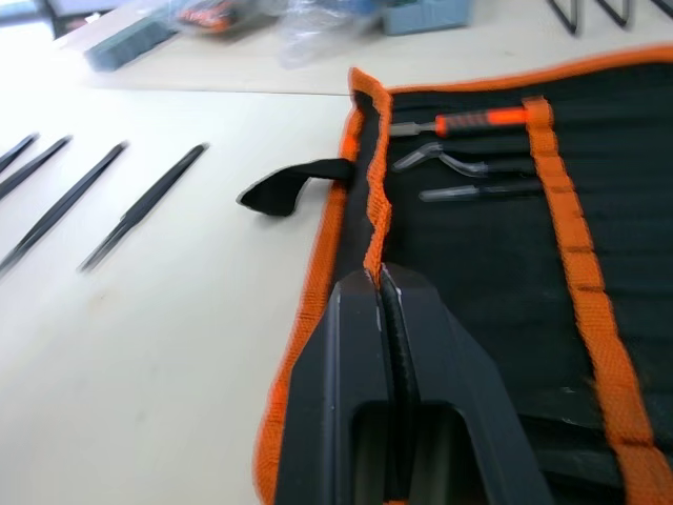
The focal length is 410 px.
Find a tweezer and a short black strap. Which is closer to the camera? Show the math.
Tweezer: pixel (150, 199), depth ≈ 23.2 cm
Short black strap: pixel (271, 197), depth ≈ 19.3 cm
Depths: 19.3 < 23.2
Closer: short black strap
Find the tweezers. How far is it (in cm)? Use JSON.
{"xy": [26, 141], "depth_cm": 34.6}
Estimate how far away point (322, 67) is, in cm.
30.0
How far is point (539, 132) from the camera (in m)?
0.190
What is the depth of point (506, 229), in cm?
15.9
